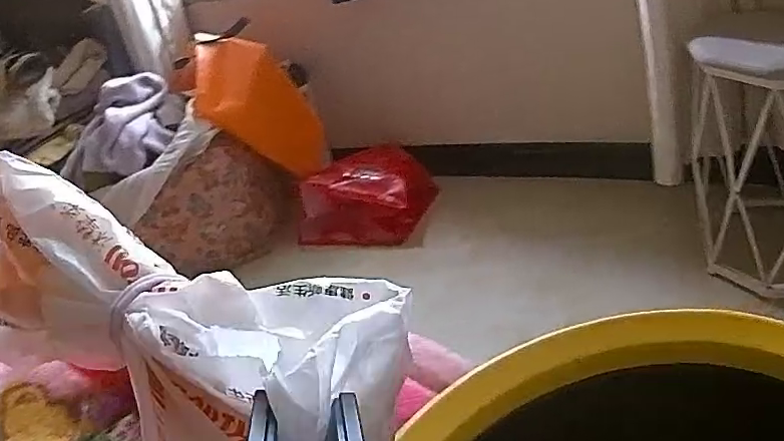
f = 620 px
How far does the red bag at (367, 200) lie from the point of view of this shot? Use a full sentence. The camera sees the red bag at (367, 200) at a depth of 59.7 inches.
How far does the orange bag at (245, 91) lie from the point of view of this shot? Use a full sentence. The camera sees the orange bag at (245, 91) at a depth of 60.1 inches.
